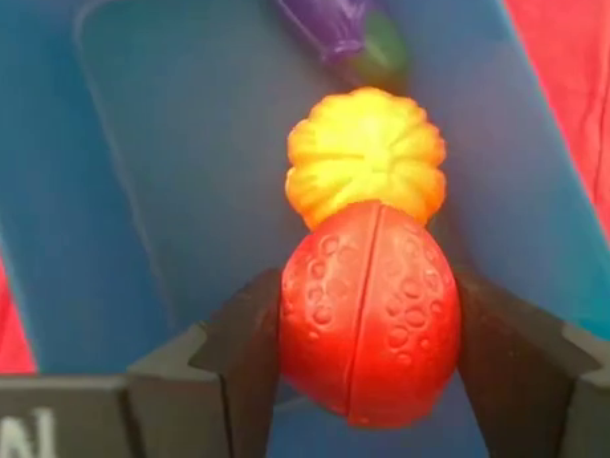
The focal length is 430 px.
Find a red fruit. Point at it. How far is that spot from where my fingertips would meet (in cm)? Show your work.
Where the fingertips would meet: at (355, 290), depth ~ 10.9 cm
Red fruit: at (370, 316), depth ~ 8.9 cm
Forward = object depth - fingertip depth = 8.9 - 10.9 = -2.0 cm
Right of the fingertips ~ 0.1 cm
Down from the fingertips ~ 0.2 cm
Distance = sqrt(forward**2 + right**2 + down**2) = sqrt((-2.0)**2 + 0.1**2 + 0.2**2) = 2.0 cm
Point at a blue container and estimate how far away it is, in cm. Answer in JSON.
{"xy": [134, 85], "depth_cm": 16.4}
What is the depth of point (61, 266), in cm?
11.1
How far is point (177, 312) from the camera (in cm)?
15.8
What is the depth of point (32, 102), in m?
0.12
